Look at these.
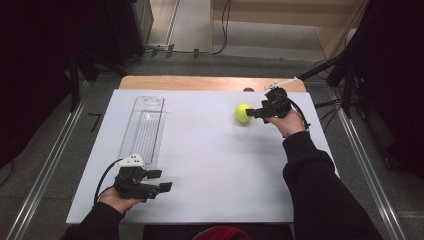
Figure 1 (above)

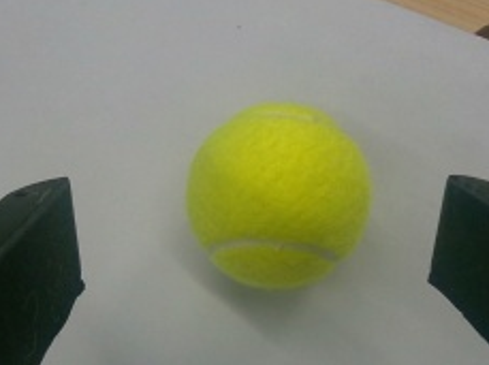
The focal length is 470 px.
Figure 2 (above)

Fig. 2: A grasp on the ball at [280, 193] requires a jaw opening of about 0.062 m.
